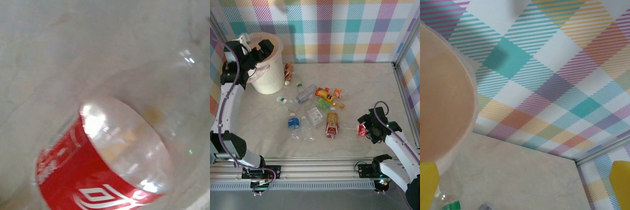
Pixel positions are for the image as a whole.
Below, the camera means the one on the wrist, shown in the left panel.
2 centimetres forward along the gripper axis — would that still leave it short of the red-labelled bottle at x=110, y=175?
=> no
